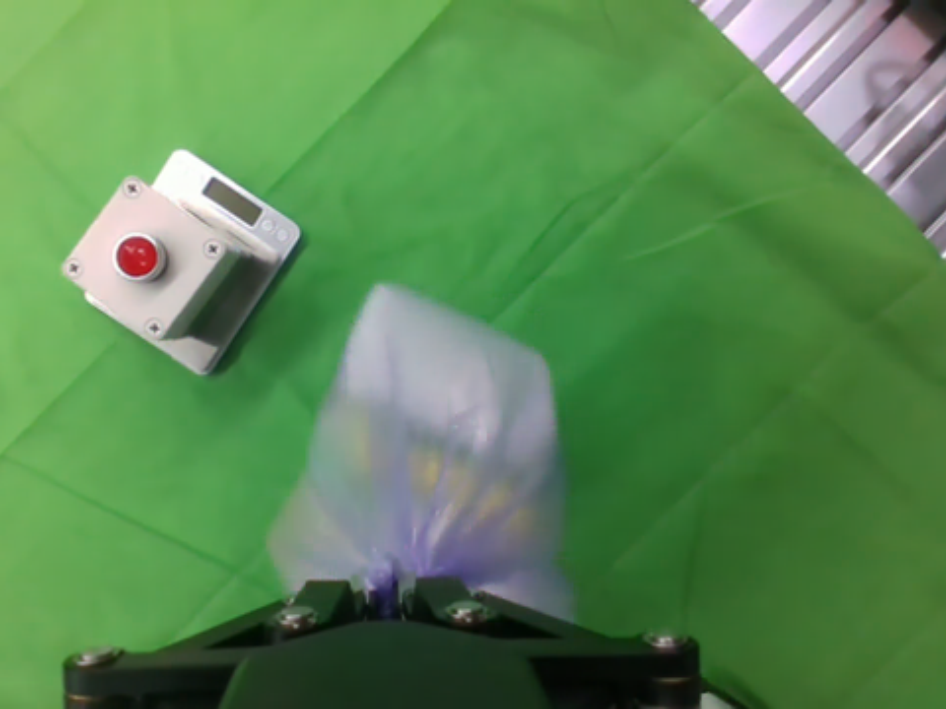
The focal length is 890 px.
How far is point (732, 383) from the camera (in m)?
0.623
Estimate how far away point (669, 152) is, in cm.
61.8
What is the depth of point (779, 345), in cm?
62.0
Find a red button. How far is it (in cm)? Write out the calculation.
Position in the image: (140, 253)
Edge pixels: (115, 257), (164, 257)
Size in the image = 164 - 115 = 49 px
Physical size ~ 2.9 cm
Distance = focal length * physical size / size in the image = 890 * 2.9 / 49 = 52.7 cm
